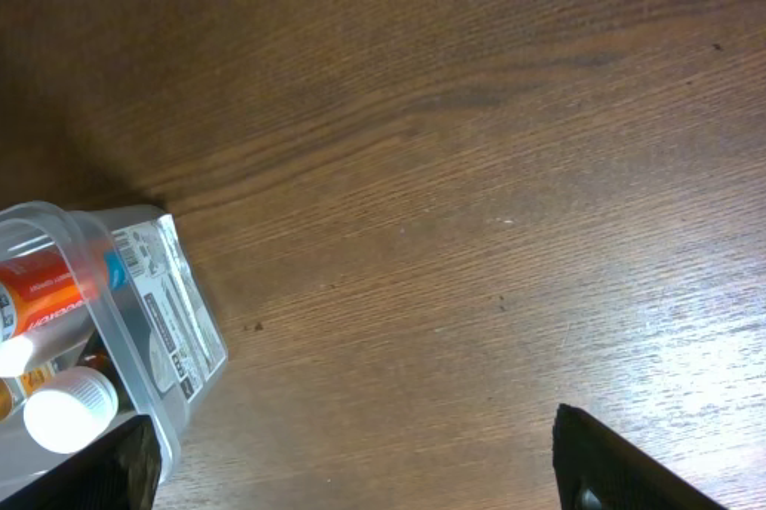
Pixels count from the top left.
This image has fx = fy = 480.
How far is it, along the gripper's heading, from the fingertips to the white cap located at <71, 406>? Looks like 2.9 in.
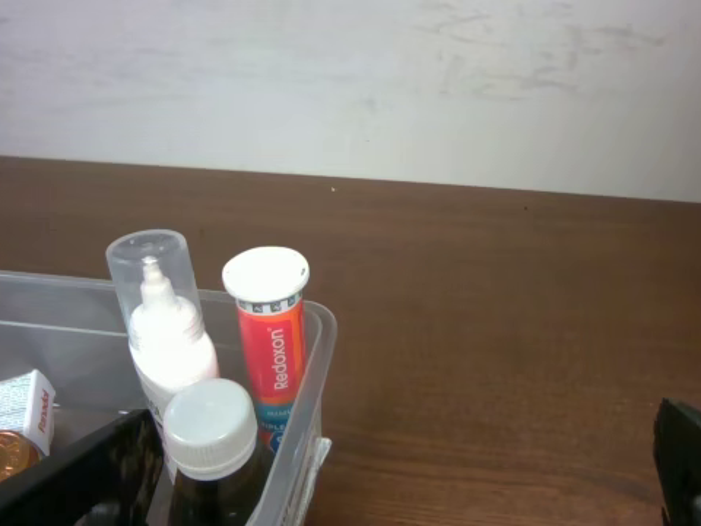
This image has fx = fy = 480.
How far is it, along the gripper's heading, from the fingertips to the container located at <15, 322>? Looks like 6.0 in.
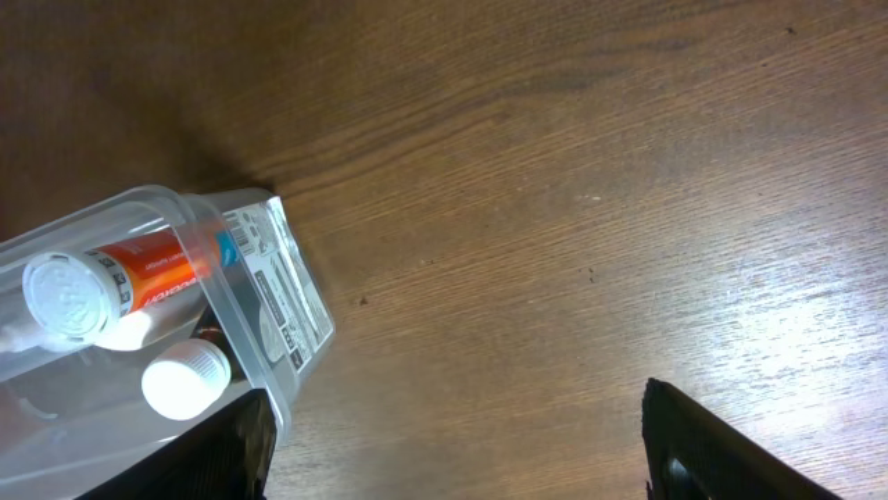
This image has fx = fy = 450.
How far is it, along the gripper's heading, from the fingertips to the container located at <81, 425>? Looks like 7.7 in.
